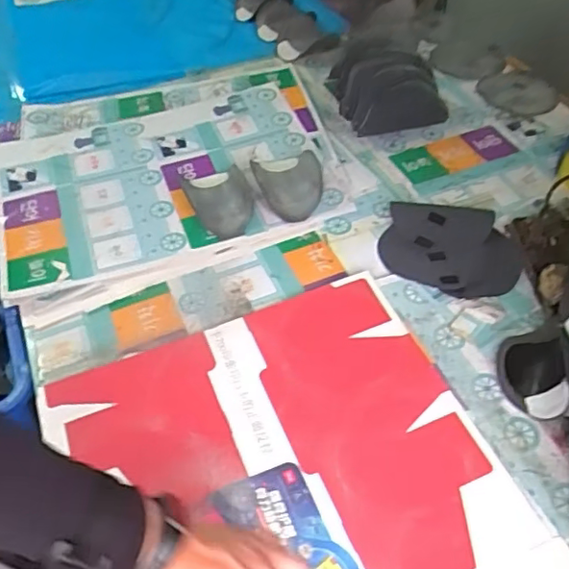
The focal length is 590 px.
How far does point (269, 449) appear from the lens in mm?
686

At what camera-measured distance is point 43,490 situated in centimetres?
36.4

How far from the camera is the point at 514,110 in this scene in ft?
3.883

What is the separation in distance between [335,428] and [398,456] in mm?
77

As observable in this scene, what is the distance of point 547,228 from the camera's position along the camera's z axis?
87.2 centimetres

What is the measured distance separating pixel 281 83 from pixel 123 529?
1.005 m

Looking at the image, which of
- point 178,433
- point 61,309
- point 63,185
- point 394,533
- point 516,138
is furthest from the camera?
point 516,138

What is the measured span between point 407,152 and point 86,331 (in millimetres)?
636

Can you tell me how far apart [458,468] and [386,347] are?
17.4 cm

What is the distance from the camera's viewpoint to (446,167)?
1.044 meters

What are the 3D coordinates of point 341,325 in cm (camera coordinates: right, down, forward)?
(7.6, 5.4, 78.9)

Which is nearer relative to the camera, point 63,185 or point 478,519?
point 478,519

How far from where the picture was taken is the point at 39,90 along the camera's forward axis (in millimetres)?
1243

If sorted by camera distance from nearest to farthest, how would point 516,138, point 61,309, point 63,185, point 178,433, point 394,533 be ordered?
point 394,533, point 178,433, point 61,309, point 63,185, point 516,138

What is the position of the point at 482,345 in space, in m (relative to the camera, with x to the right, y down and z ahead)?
(0.260, 0.080, 0.779)

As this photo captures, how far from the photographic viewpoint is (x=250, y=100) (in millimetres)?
1173

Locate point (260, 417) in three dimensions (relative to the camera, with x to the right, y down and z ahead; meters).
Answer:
(-0.028, 0.160, 0.712)

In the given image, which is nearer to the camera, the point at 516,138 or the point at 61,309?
the point at 61,309

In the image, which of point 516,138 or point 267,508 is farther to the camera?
point 516,138

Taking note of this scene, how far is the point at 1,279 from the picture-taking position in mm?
858

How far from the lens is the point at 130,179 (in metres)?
1.025

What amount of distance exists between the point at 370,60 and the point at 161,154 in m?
0.437

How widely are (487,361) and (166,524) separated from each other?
0.497m
